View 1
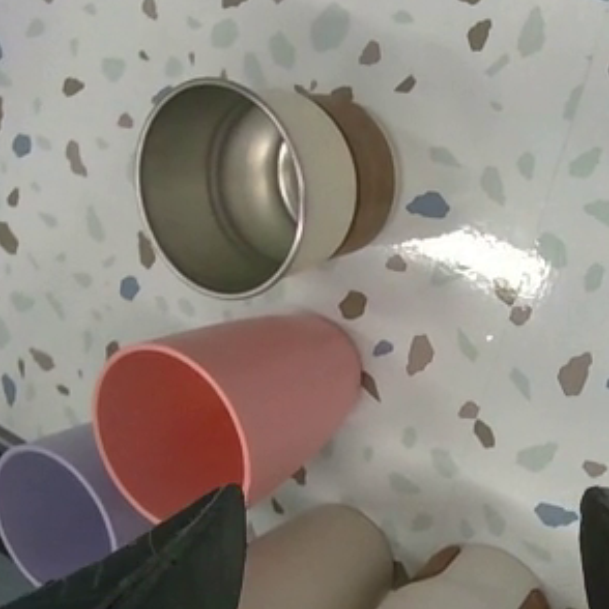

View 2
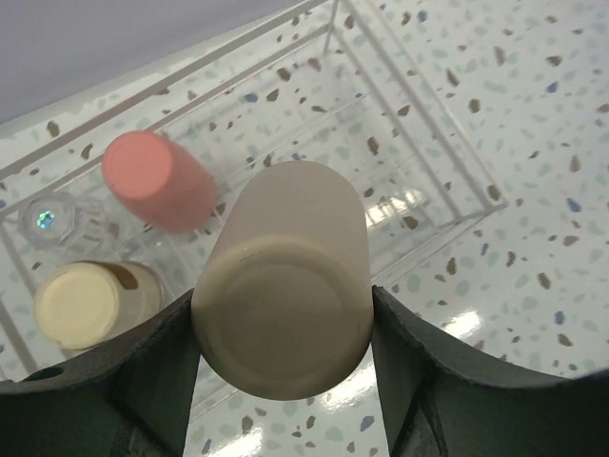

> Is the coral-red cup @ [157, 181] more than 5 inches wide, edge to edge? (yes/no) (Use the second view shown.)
No
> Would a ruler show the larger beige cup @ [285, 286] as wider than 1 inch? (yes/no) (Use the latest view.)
Yes
